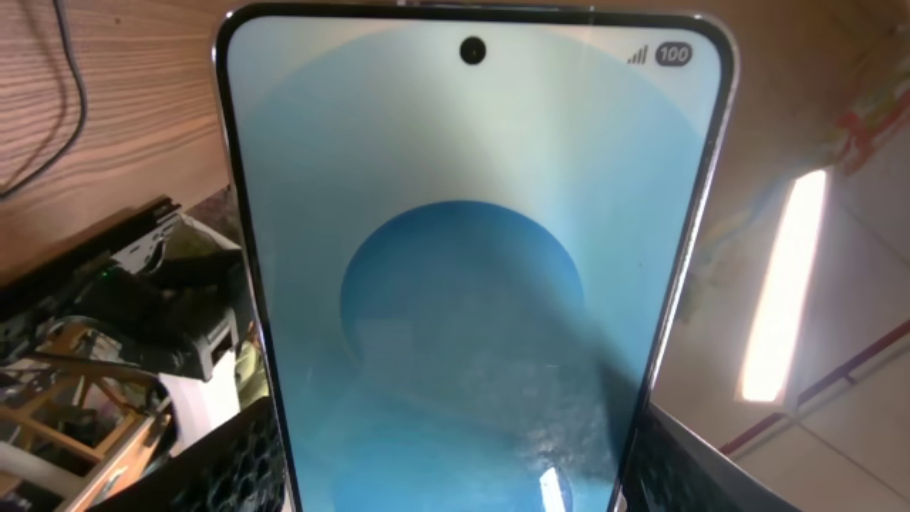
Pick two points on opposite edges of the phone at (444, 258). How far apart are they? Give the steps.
True span ≈ 7.0 cm
Opposite edges: (248, 258), (686, 258)
Apparent span = 686 − 248 = 438 px
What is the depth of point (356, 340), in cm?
8.0
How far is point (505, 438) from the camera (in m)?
0.09
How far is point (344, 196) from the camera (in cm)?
7.0
